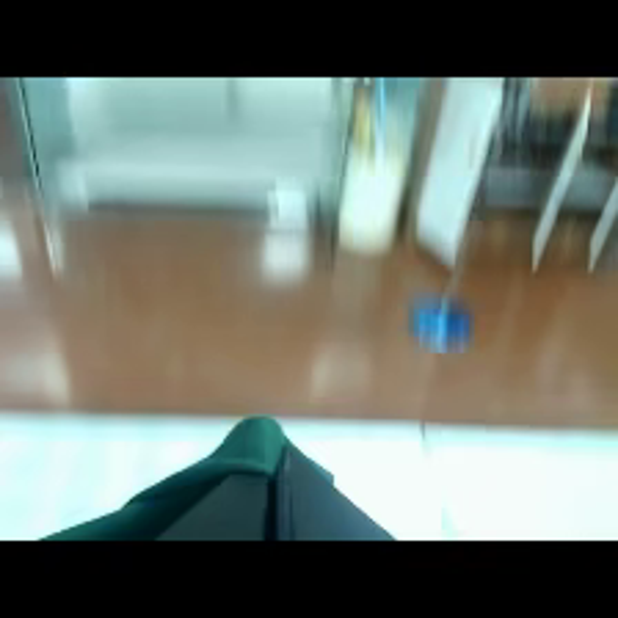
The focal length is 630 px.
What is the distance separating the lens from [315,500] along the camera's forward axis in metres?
0.15

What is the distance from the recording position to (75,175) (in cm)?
102.9
